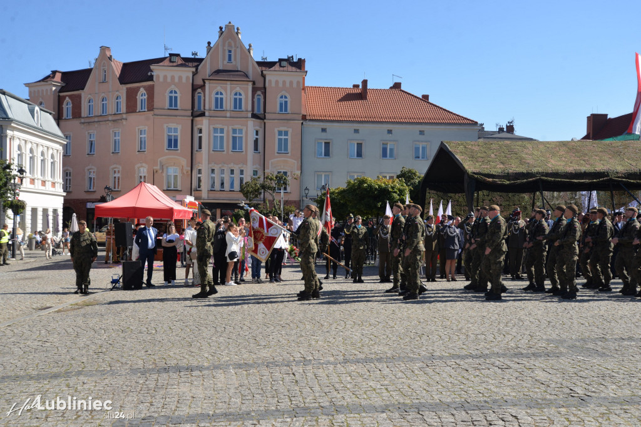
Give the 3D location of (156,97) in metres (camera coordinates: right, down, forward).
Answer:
(-14.20, -10.01, 51.25)

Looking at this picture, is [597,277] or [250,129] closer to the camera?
[597,277]

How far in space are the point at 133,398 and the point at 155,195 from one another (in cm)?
1867

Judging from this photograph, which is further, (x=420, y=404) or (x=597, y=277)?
(x=597, y=277)

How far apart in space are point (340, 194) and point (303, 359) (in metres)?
33.6

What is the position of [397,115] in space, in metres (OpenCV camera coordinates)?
(7.17, -9.06, 55.00)

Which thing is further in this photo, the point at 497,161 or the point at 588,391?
the point at 497,161

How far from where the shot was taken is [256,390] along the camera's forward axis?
18.8 feet

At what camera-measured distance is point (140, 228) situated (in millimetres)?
16328

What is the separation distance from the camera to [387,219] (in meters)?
17.7

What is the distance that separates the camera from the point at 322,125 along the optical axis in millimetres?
53344

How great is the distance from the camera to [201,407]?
5203 millimetres

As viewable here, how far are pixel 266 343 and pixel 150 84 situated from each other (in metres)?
48.8

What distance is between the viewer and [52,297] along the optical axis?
531 inches

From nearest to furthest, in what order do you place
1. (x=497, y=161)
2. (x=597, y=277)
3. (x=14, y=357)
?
(x=14, y=357) < (x=597, y=277) < (x=497, y=161)

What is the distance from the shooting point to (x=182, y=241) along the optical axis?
1844 centimetres

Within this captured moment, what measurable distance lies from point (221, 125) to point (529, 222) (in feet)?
125

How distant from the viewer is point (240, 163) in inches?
2028

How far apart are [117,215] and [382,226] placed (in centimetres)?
1024

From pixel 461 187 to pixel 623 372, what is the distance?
19.0 metres

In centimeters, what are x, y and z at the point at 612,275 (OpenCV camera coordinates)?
(873, 185, 1773)

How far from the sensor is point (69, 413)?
16.6 feet

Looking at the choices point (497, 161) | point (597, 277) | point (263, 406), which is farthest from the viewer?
point (497, 161)
